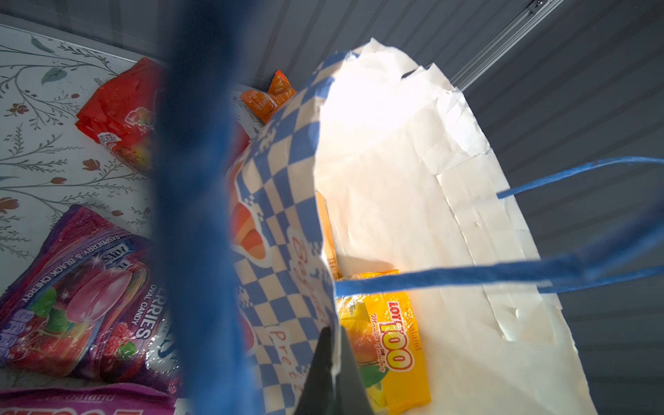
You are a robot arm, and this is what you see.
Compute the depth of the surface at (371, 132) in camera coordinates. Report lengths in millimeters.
Somewhere near 202 millimeters.
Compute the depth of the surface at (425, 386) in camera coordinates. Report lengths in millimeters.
Somewhere near 232 millimeters.
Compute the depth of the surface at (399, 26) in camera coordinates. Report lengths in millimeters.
Somewhere near 499 millimeters.
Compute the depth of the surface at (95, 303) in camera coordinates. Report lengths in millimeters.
Somewhere near 215 millimeters.
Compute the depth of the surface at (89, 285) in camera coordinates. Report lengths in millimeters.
Somewhere near 220 millimeters.
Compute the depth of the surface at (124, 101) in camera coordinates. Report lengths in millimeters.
Somewhere near 287 millimeters.
